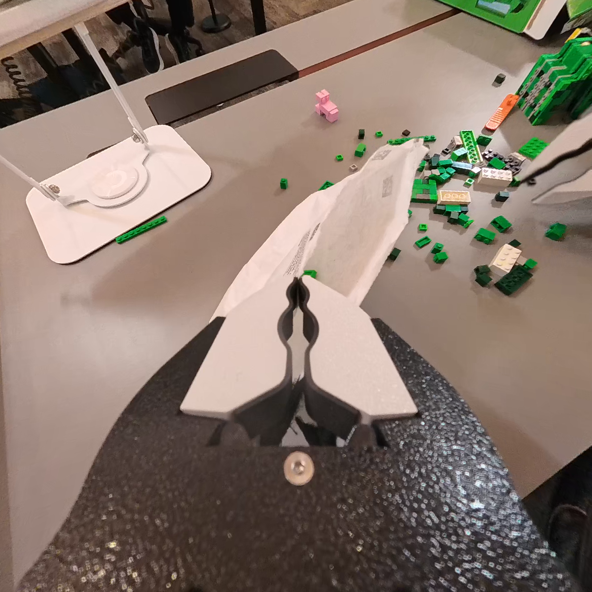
Operator: Which of the spot at pixel (168, 219) and the spot at pixel (515, 53) is the camera farther from? Answer in a sentence.
Robot: I think the spot at pixel (515, 53).
Operator: what is distance of the spot at pixel (161, 205) to the camera
Tell me briefly.
Robot: Depth: 12.7 inches.
Operator: What distance separates the spot at pixel (495, 86) from the camera? Tell me briefly.
Robot: 14.9 inches, roughly.
Operator: Find the distance between the spot at pixel (495, 86) and the spot at pixel (161, 205). Answer in a sentence.
Robot: It's about 20.6 inches.
Operator: How far off is the spot at pixel (168, 219) from the spot at pixel (418, 322)? Tell me briefly.
Robot: Approximately 12.5 inches.
Operator: Can you tell me which is farther away, the spot at pixel (418, 322) or the spot at pixel (166, 373)? Tell me briefly.
Robot: Probably the spot at pixel (418, 322).
Operator: Estimate the distance from the camera to the spot at pixel (37, 85). Tell me briefly.
Robot: 54.6 inches or so.
